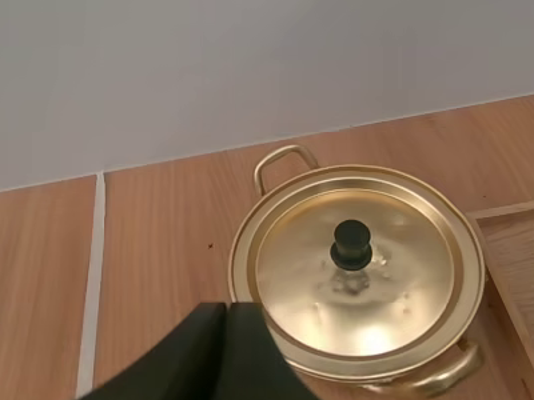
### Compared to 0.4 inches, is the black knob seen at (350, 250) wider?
Yes

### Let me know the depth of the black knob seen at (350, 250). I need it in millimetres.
Approximately 329 millimetres.

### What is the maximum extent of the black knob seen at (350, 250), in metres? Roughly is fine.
Probably 0.03 metres.

